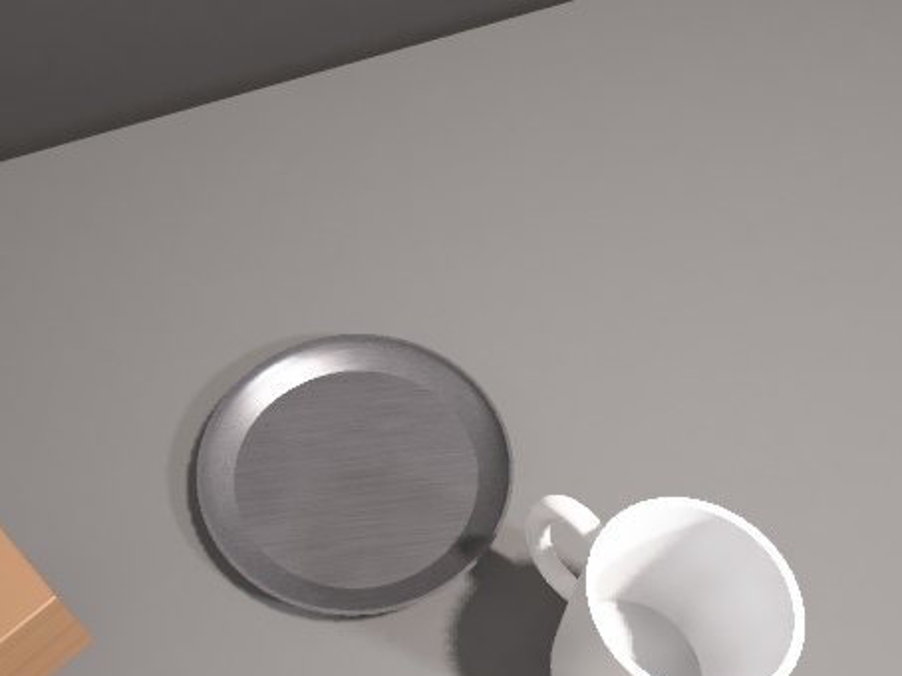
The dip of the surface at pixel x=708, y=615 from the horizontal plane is 88°.
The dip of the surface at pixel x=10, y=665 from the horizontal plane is 90°.
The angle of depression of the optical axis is 53°.
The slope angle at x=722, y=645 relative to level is 88°.
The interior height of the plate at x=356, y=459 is 1.1 centimetres.
